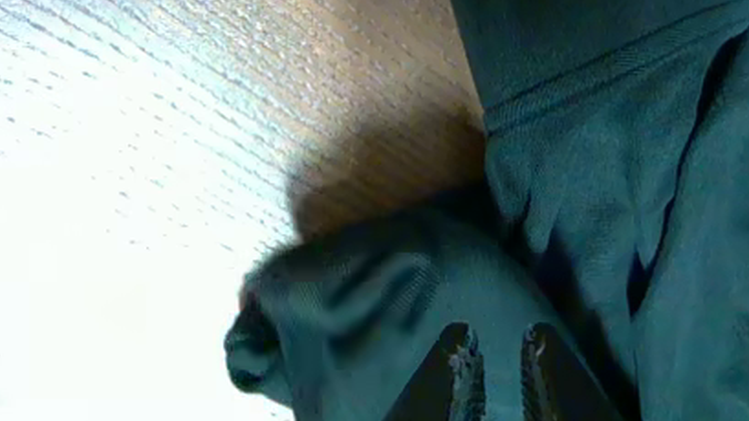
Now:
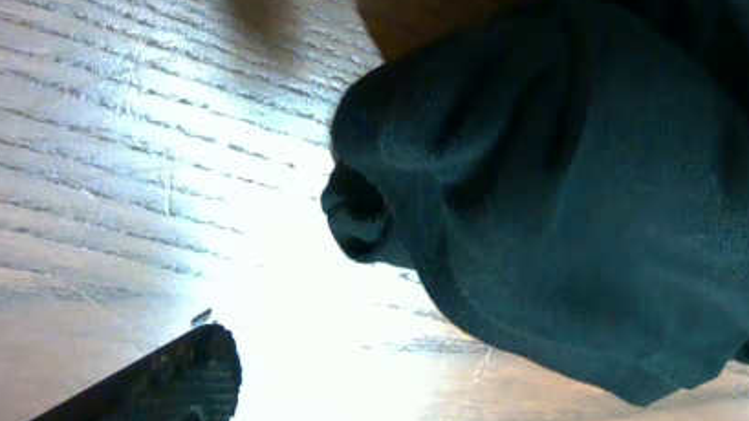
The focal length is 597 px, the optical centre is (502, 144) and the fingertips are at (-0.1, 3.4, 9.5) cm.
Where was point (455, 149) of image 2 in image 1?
[343, 307]
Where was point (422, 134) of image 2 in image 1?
[322, 293]
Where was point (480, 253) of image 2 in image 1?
[345, 390]
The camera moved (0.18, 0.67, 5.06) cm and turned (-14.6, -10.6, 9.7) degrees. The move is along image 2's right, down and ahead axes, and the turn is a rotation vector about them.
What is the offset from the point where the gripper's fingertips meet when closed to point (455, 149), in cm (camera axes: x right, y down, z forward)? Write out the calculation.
Match in image 1: (343, 307)
Lens distortion: small
Corrected for the turn = (343, 307) rotated by (14.6, 10.6, -9.7) degrees = (476, 163)
Disparity in x = 476 - 455 = 21 px
Pixels from centre = 476 - 502 = -26 px
Depth = (focal length × move right - pixels from centre × move ahead) / disparity = (597 × 0.18 - (-26) × 5.06) / 21 = (107.46 - (-131.56)) / 21 = 239.02 / 21 = 11.4 cm
Right of the camera = (x - centre x) × depth / focal length = (455 - 502) × 11.4 / 597 = -0.9 cm
Down from the camera = (y - centre y) × depth / focal length = (149 - 144) × 11.4 / 597 = 0.1 cm
From the fingertips = (right, down, depth) - fingertips = (-0.9, 0.1, 11.4) - (-0.1, 3.4, 9.5) = (-0.8, -3.3, 1.9) cm
Between the fingers? no
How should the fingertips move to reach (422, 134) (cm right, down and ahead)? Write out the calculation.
Match in image 1: (322, 293)
Lens distortion: small
Corrected for the turn = (322, 293) rotated by (14.6, 10.6, -9.7) degrees = (454, 153)
Disparity in x = 454 - 422 = 32 px
Pixels from centre = 454 - 502 = -48 px
Depth = (focal length × move right - pixels from centre × move ahead) / disparity = (597 × 0.18 - (-48) × 5.06) / 32 = (107.46 - (-242.88)) / 32 = 350.34 / 32 = 10.9 cm
Right of the camera = (x - centre x) × depth / focal length = (422 - 502) × 10.9 / 597 = -1.5 cm
Down from the camera = (y - centre y) × depth / focal length = (134 - 144) × 10.9 / 597 = -0.2 cm
From the fingertips = (right, down, depth) - fingertips = (-1.5, -0.2, 10.9) - (-0.1, 3.4, 9.5) = (-1.4, -3.6, 1.4) cm
Between the fingers? no
